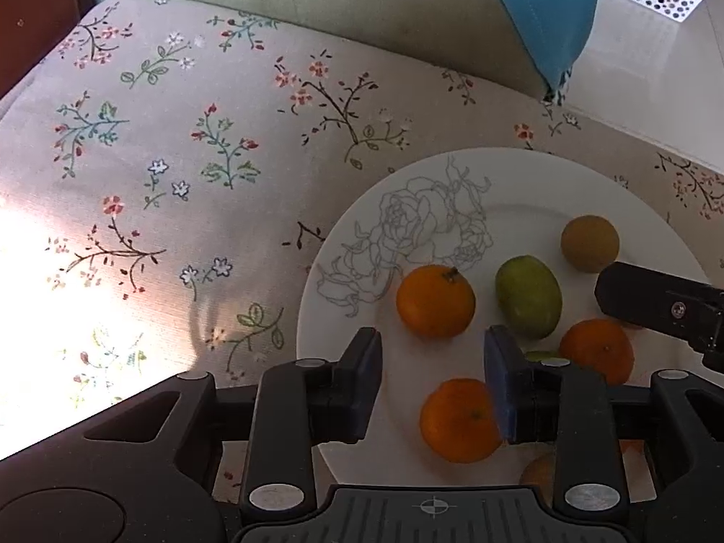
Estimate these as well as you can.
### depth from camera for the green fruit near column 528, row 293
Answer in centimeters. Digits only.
22.0

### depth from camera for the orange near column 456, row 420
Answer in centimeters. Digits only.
18.3

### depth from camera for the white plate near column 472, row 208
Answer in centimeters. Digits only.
25.7

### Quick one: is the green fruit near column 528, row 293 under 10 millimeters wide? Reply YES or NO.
NO.

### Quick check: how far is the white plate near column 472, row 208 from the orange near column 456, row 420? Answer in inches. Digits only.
4.2

